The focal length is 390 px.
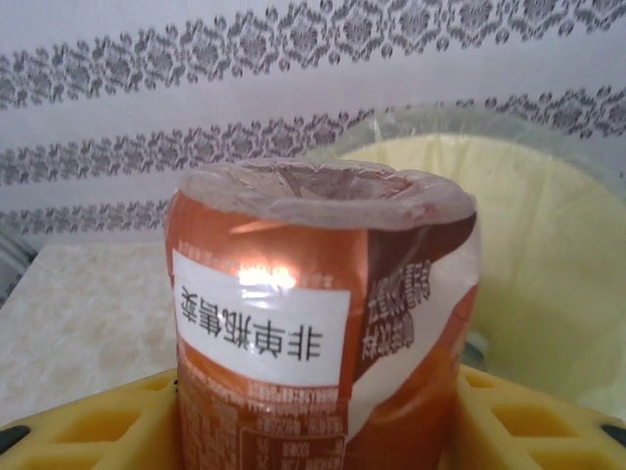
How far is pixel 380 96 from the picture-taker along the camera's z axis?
470mm

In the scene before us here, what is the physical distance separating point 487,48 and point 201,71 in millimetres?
331

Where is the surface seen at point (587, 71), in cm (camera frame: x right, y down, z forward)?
(30.1, -18.3, 41.7)

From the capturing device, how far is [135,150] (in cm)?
58.1

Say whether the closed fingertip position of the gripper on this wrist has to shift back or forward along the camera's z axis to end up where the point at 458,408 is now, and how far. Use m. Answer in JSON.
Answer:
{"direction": "back", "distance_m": 0.021}

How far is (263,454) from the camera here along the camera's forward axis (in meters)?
0.061

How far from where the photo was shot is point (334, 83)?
46.5 cm

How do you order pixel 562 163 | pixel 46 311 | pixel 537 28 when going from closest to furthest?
pixel 562 163, pixel 537 28, pixel 46 311

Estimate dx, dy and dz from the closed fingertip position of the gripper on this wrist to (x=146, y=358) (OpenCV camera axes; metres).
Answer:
(-0.260, 0.150, 0.500)

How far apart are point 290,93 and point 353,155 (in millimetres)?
184

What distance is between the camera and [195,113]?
0.519m

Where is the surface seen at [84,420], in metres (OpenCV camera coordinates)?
(-0.041, 0.032, 0.068)

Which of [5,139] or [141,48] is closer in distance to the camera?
[141,48]

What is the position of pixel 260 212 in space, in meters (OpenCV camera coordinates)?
(-0.008, -0.004, 0.055)

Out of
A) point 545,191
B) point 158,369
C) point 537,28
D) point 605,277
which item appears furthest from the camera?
point 158,369

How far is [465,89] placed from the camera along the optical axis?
17.70 inches

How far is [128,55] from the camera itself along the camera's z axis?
0.465 m

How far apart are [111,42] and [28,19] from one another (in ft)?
0.303

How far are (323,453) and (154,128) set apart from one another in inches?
22.37

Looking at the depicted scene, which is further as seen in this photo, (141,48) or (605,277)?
(141,48)

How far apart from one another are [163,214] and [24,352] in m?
0.326

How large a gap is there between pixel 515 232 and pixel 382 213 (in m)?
0.350

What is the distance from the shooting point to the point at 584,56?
0.406 metres

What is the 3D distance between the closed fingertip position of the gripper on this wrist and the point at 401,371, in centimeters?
3.7

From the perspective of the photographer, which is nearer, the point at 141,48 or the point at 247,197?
the point at 247,197

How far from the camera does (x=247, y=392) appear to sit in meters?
0.057

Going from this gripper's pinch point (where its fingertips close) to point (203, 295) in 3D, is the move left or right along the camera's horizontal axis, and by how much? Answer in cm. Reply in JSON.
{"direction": "left", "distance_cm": 1.6}
